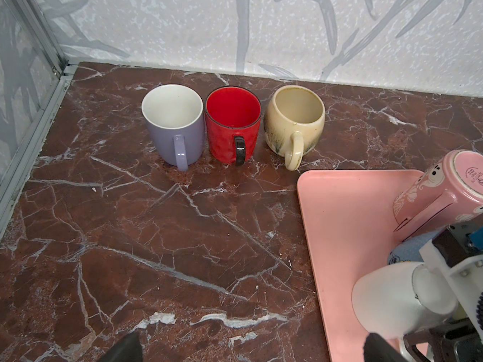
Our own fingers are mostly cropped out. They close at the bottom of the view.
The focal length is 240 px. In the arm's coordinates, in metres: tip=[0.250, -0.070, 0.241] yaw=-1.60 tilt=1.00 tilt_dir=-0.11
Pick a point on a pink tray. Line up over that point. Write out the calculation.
Pink tray: at (346, 199)
Where the gripper would land: (228, 358)
Offset right in the picture ≈ 0.194 m
Offset up in the picture ≈ 0.224 m
Picture right, in the arm's axes = (cos(yaw), sin(yaw)) = (cos(-1.60), sin(-1.60)) = (-0.029, -1.000)
Picture up, in the arm's axes = (-sin(yaw), cos(yaw)) = (1.000, -0.029)
Move = offset right × picture right + offset up × picture up = 0.194 × (-0.029, -1.000) + 0.224 × (1.000, -0.029) = (0.218, -0.200) m
Target = tip + move = (0.250, -0.070) + (0.218, -0.200) = (0.468, -0.270) m
Length of the move = √(0.218² + (-0.200)²) = 0.296 m
Lined up before moving (within 0.02 m)? 0.296 ≥ 0.02, so no
